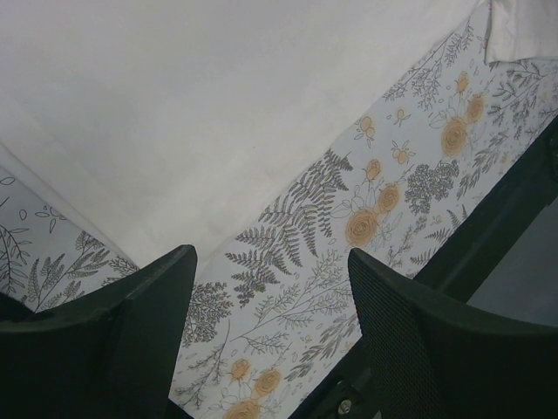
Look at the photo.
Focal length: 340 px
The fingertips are 4.5 inches off the work surface.
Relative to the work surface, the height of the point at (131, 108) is 0.0 inches.
